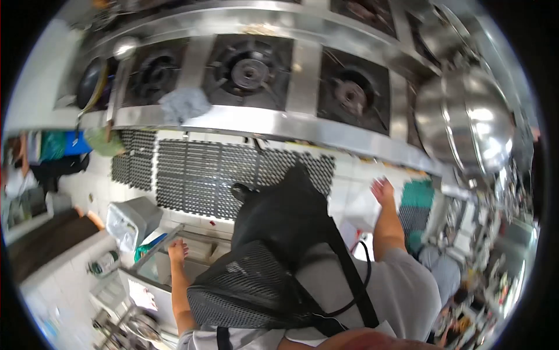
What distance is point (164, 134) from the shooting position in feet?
3.957

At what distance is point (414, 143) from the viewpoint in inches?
21.06

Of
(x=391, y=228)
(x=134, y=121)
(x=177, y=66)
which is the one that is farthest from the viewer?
(x=134, y=121)

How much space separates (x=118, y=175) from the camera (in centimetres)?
121.1

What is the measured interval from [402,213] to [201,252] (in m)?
1.868

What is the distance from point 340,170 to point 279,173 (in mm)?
482

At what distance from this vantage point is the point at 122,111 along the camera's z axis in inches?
20.18

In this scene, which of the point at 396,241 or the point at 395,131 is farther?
the point at 395,131

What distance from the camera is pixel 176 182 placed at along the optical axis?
1.301 meters

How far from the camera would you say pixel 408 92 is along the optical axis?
0.496m

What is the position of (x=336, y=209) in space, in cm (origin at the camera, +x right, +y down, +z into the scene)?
(50.9, 21.1, 135.9)

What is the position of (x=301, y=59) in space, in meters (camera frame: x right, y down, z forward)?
(0.096, -0.412, 0.493)

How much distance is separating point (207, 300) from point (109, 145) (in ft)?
5.690

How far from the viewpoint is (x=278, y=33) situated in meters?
0.475

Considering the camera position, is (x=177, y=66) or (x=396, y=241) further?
(x=177, y=66)

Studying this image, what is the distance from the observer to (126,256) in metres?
1.317

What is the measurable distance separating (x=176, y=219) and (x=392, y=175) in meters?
1.901

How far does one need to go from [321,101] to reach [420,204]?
5.893 feet

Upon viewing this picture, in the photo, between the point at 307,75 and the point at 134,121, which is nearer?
the point at 307,75

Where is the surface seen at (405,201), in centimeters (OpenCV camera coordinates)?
(133.0, 19.2, 142.1)

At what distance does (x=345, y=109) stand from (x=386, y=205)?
376mm

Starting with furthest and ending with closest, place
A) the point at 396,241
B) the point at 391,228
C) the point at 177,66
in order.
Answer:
the point at 177,66, the point at 391,228, the point at 396,241

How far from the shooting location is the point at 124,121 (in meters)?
0.550
